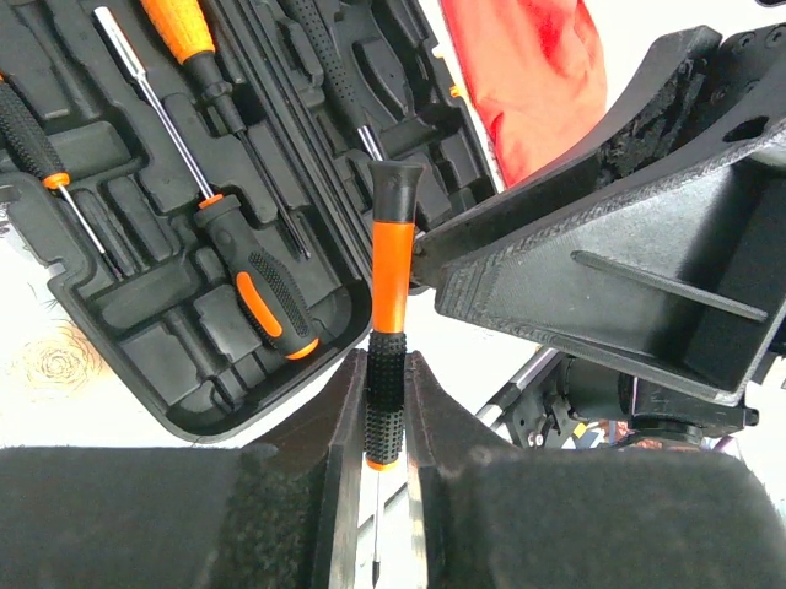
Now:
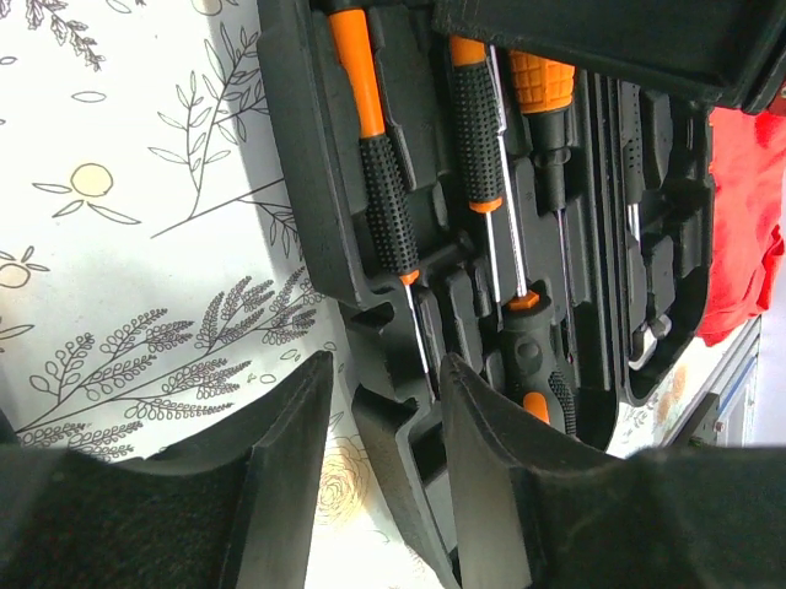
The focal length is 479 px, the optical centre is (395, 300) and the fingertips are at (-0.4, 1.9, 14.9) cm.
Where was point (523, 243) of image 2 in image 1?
[195, 157]
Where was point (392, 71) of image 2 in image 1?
out of view
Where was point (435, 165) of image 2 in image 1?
[67, 98]
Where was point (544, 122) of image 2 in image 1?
[193, 65]
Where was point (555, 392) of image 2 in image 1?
[257, 268]
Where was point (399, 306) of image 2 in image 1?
[31, 194]
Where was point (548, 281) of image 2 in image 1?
[242, 186]
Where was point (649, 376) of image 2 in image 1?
[428, 263]
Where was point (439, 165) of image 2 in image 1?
[73, 98]
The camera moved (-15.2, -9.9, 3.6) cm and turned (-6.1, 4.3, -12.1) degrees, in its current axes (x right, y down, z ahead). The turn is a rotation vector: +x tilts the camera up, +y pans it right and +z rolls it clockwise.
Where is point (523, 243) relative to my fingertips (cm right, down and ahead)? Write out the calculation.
Same point in image 1: (195, 157)
Lens distortion: small
Without the rotation = (195, 157) rotated by (6.1, -4.3, 12.1) degrees = (185, 47)
Shift in x = 185 - 523 = -338 px
Pixels from centre = 185 - 395 = -210 px
Depth = (focal length * move right - pixels from centre * move ahead) / shift = (479 * (-15.2) - (-210) * 3.6) / (-338) = (-7280.8 - (-756)) / (-338) = -6524.8 / (-338) = 19.3 cm
Right of the camera = (x - centre x) * depth / focal length = (523 - 395) * 19.3 / 479 = 5.2 cm
Down from the camera = (y - centre y) * depth / focal length = (243 - 300) * 19.3 / 479 = -2.3 cm
Offset = (right, down, depth) - fingertips = (5.2, -2.3, 19.3) - (-0.4, 1.9, 14.9) = (5.6, -4.2, 4.4) cm
Between the fingers? no
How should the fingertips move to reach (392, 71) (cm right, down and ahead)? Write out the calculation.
Same point in image 1: out of view, so can't triangulate
Depth by eye: about 13.6 cm
Right of the camera = (x - centre x) * depth / focal length = (392 - 395) * 13.6 / 479 = -0.1 cm
Down from the camera = (y - centre y) * depth / focal length = (71 - 300) * 13.6 / 479 = -6.5 cm
Offset = (right, down, depth) - fingertips = (-0.1, -6.5, 13.6) - (-0.4, 1.9, 14.9) = (0.3, -8.4, -1.3) cm
Between the fingers? no
